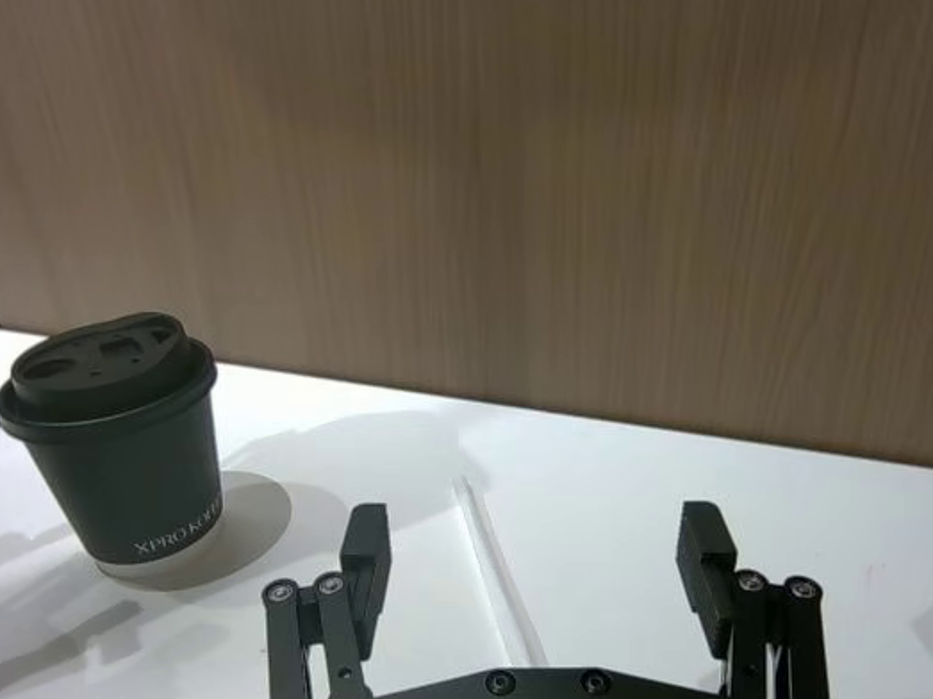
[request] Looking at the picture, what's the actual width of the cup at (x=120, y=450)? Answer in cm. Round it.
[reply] 8
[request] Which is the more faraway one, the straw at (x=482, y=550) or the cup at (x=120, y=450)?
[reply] straw
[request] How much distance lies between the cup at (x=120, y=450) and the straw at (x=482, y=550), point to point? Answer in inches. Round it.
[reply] 7
